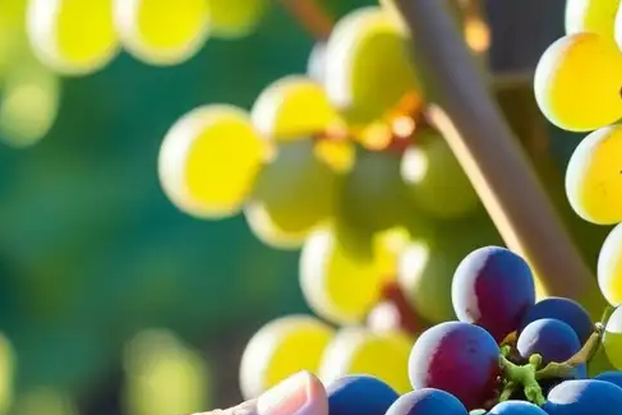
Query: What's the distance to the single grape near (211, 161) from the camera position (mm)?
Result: Approx. 586 mm
